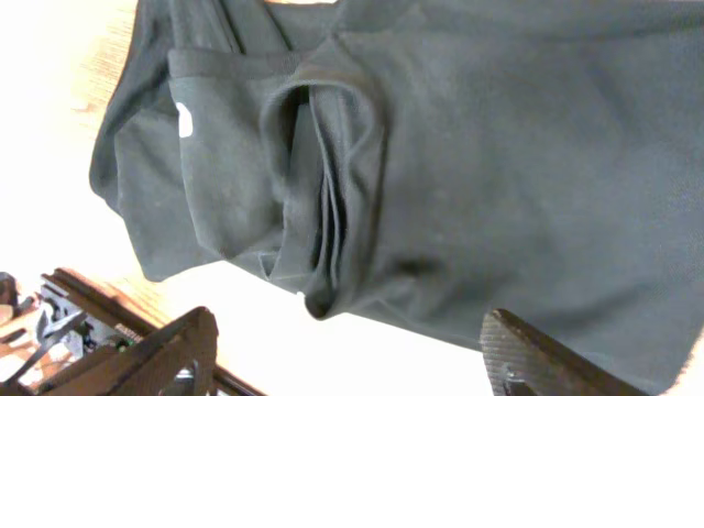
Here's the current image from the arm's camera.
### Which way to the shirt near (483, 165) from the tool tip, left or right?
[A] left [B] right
[B] right

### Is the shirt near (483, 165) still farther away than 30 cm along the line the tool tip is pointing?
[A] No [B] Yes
[A] No

